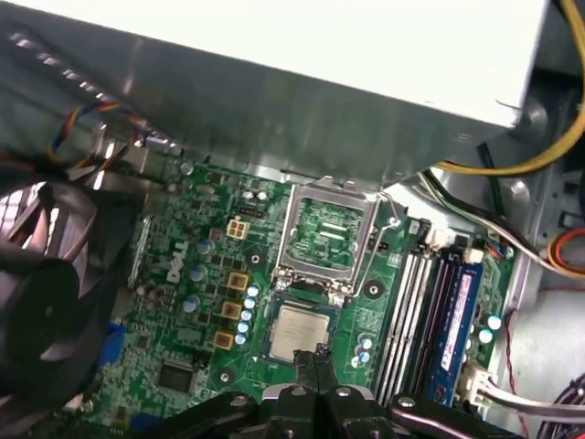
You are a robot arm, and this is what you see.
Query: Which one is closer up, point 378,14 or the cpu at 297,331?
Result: Point 378,14 is closer.
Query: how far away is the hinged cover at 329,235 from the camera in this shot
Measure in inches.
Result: It's about 8.9 in away.
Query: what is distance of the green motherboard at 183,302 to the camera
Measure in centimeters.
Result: The camera is 21.6 cm from the green motherboard at 183,302.
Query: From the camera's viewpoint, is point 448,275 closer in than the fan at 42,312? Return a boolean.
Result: False
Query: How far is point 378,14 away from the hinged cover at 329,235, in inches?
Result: Around 6.0 in, point to point.
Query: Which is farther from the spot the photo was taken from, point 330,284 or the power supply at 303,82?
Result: That would be point 330,284.
